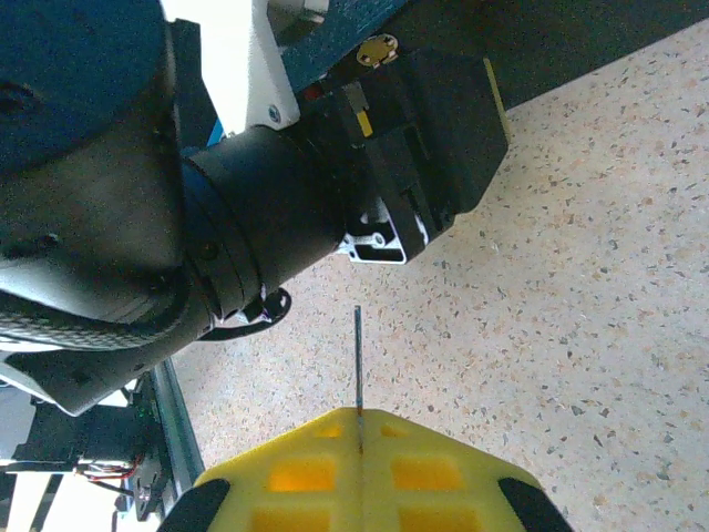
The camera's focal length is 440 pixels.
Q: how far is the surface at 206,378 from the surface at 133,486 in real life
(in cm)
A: ~17.8 cm
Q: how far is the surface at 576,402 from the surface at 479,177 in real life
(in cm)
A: ~9.2 cm
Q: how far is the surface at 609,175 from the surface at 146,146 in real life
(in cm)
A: ~17.7 cm
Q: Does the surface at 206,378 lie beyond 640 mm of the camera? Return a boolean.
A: false
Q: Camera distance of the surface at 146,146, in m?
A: ~0.066 m
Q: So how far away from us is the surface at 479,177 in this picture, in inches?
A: ~6.4 in
